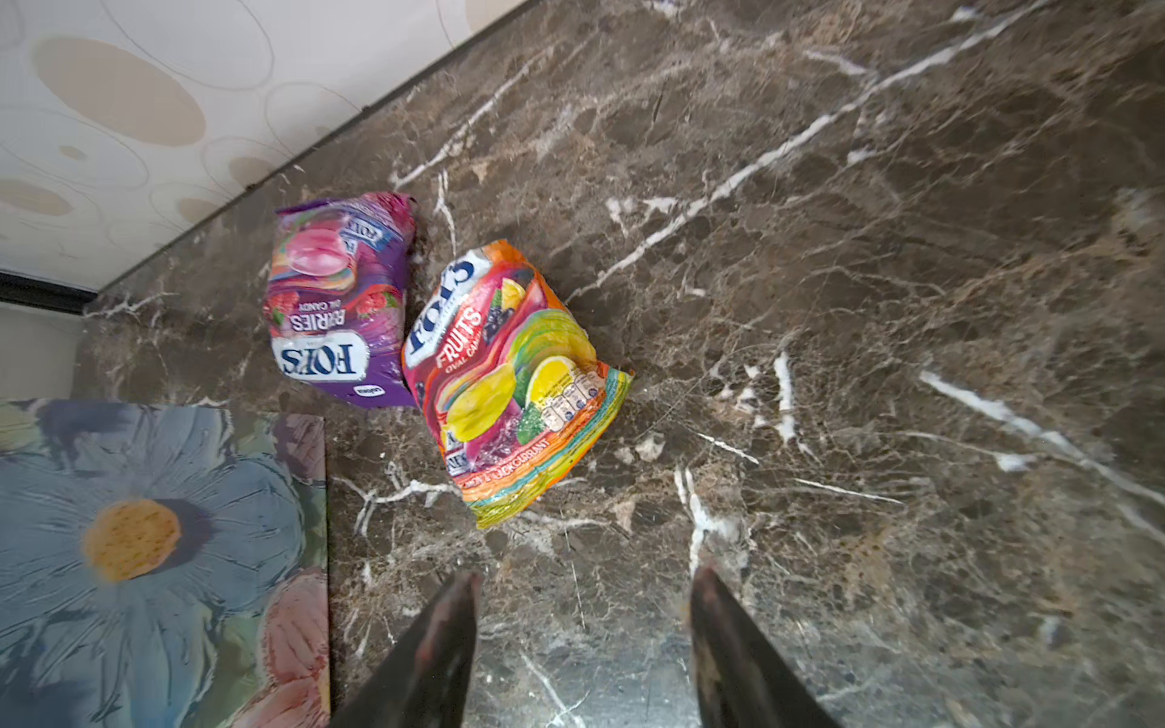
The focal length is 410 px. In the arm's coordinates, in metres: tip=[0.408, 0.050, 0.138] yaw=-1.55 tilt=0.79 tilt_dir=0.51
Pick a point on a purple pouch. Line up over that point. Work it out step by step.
Purple pouch: at (337, 284)
Where the gripper would land: (687, 521)
Offset right in the image ≈ -0.232 m
Offset up in the image ≈ 0.141 m
Image right, in the arm's axes = (cos(yaw), sin(yaw)) = (cos(-1.55), sin(-1.55)) = (0.021, -1.000)
Image up, in the arm's axes = (-sin(yaw), cos(yaw)) = (1.000, 0.021)
Move = offset right × image right + offset up × image up = -0.232 × (0.021, -1.000) + 0.141 × (1.000, 0.021) = (0.136, 0.235) m
Goal = tip + move = (0.408, 0.050) + (0.136, 0.235) = (0.544, 0.285) m
Length of the move = √(0.136² + 0.235²) = 0.272 m
Already lined up (within 0.02 m)? 0.272 ≥ 0.02, so no
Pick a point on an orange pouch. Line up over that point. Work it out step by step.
Orange pouch: at (519, 398)
Where the gripper would land: (687, 521)
Offset right in the image ≈ -0.070 m
Offset up in the image ≈ 0.055 m
Image right, in the arm's axes = (cos(yaw), sin(yaw)) = (cos(-1.55), sin(-1.55)) = (0.021, -1.000)
Image up, in the arm's axes = (-sin(yaw), cos(yaw)) = (1.000, 0.021)
Move = offset right × image right + offset up × image up = -0.070 × (0.021, -1.000) + 0.055 × (1.000, 0.021) = (0.054, 0.071) m
Goal = tip + move = (0.408, 0.050) + (0.054, 0.071) = (0.462, 0.121) m
Length of the move = √(0.054² + 0.071²) = 0.089 m
Already lined up (within 0.02 m)? 0.089 ≥ 0.02, so no
